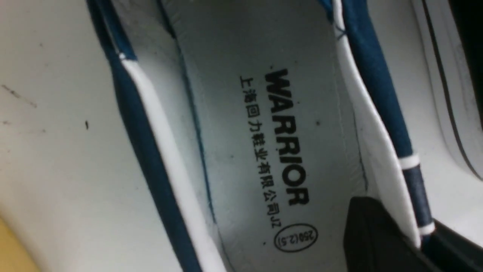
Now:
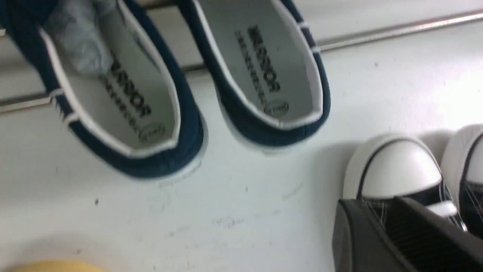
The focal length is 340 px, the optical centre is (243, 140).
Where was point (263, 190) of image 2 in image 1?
out of view
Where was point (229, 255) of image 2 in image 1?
out of view
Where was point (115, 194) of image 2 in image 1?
out of view
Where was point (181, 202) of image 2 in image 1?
out of view
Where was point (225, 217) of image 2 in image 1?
out of view
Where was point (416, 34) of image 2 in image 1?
out of view
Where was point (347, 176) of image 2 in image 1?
out of view
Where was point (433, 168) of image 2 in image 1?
out of view
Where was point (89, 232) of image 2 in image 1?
out of view
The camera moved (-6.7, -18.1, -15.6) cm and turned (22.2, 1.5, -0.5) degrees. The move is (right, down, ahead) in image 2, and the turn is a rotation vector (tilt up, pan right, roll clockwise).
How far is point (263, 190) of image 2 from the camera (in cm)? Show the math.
Match in image 1: out of view, so can't triangulate
Depth ~ 31.7 cm
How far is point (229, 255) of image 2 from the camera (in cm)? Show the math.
Match in image 1: out of view, so can't triangulate
Depth ~ 30.7 cm
